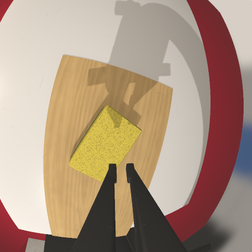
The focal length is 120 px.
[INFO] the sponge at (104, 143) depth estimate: 15.8 centimetres
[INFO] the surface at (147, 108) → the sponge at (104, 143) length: 9.8 centimetres
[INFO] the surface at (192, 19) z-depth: 24.1 centimetres
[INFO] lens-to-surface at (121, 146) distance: 16.7 centimetres
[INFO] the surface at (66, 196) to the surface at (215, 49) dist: 287.7 centimetres
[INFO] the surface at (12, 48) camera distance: 9.9 centimetres
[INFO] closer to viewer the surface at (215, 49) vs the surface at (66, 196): The surface at (66, 196)
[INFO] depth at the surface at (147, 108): 20.3 centimetres
